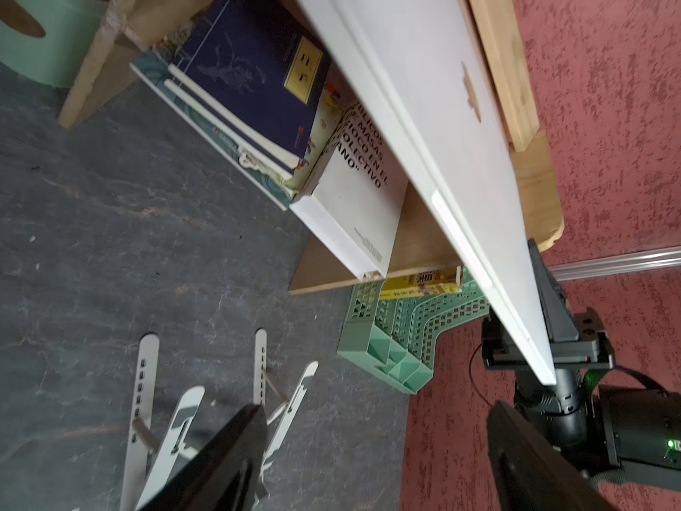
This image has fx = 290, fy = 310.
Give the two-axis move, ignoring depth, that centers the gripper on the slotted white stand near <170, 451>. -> 22.0 cm left, 22.7 cm down.
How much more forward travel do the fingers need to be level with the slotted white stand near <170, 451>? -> Around 12.1 cm.
